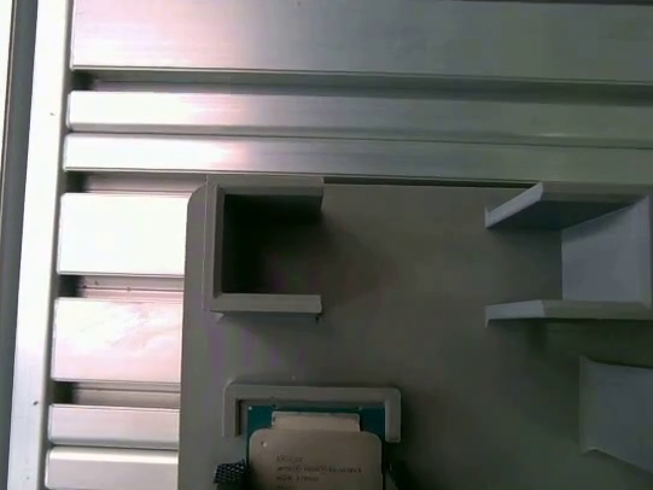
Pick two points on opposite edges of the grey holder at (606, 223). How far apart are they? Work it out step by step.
Real size ~ 3.7 cm
Edges: (572, 184), (573, 317)
Size in pixels = sqrt((573 - 572)**2 + (317 - 184)**2) = 133 px
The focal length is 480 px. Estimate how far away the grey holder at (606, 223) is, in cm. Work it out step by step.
Distance from the camera = focal length * real size / size in pixels = 480 * 3.7 / 133 = 13.4 cm
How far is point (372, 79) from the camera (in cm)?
18.3
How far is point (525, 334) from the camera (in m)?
0.17
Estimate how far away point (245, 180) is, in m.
0.14
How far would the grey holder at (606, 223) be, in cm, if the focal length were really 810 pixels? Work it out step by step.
Distance from the camera = focal length * real size / size in pixels = 810 * 3.7 / 133 = 22.5 cm
